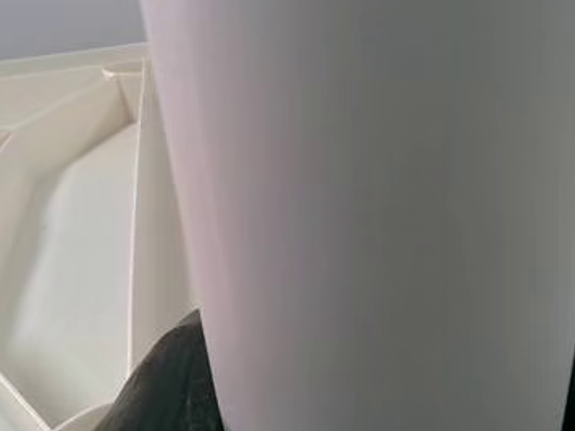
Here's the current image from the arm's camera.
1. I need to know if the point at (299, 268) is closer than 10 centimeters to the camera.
yes
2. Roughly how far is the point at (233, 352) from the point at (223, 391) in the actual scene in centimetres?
0.6 centimeters
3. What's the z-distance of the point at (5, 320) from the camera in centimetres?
24.4 centimeters
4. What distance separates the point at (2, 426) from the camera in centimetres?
19.9 centimeters
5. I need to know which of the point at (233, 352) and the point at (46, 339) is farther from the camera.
the point at (46, 339)
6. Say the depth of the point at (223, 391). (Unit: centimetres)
6.2 centimeters
